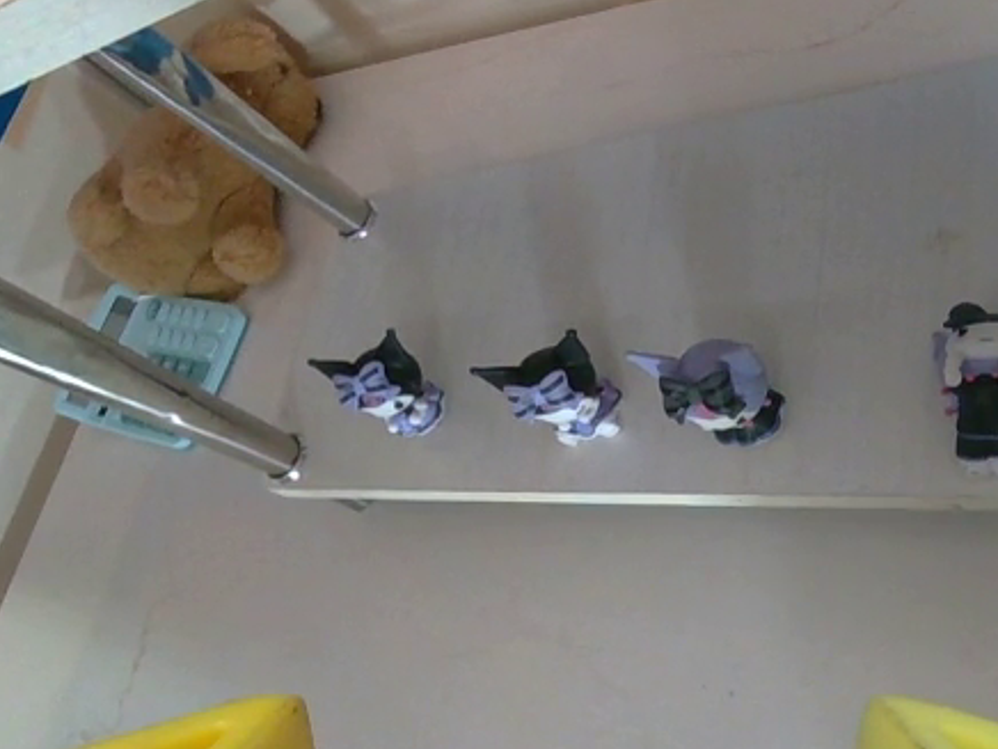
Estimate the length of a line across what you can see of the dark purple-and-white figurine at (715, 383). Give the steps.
True size ~ 4.0 cm
Edge pixels: (668, 417), (756, 355)
Size in pixels = sqrt((756 - 668)**2 + (417 - 355)**2) = 108 px
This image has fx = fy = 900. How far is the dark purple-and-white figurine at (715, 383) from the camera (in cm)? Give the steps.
Distance = focal length * true size / size in pixels = 900 * 4.0 / 108 = 33.3 cm
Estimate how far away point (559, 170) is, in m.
0.496
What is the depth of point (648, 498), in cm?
39.4
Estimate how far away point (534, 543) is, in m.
0.489
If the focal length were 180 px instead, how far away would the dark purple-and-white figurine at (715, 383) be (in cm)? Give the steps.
Distance = focal length * true size / size in pixels = 180 * 4.0 / 108 = 6.7 cm
